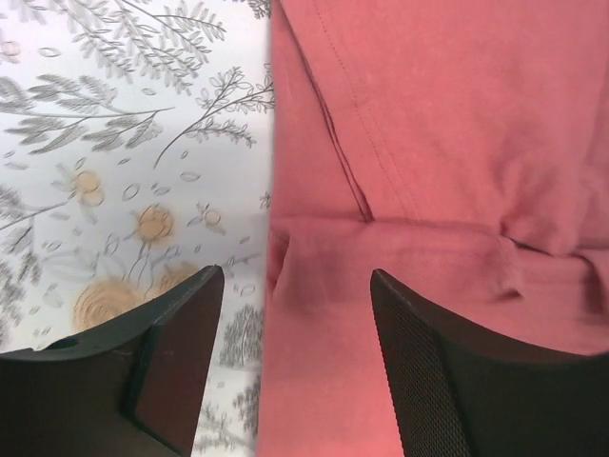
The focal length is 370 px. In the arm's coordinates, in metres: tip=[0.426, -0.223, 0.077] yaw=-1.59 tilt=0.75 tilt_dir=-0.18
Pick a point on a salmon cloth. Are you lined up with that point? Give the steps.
Salmon cloth: pixel (442, 128)
Spot straight below the gripper: (282, 255)
Error right in the picture: about 0.084 m
Error up in the picture: about 0.065 m
Picture right, in the arm's axes = (cos(yaw), sin(yaw)) = (cos(-1.59), sin(-1.59)) = (-0.019, -1.000)
Picture up, in the arm's axes = (-sin(yaw), cos(yaw)) = (1.000, -0.019)
Move = error right * picture right + error up * picture up = 0.084 * (-0.019, -1.000) + 0.065 * (1.000, -0.019) = (0.063, -0.085) m
New position = tip + move = (0.426, -0.223) + (0.063, -0.085) = (0.489, -0.308) m
Distance to move = sqrt(0.063^2 + (-0.085)^2) = 0.106 m
Lined up (within 0.02 m)? 0.106 >= 0.02, so no
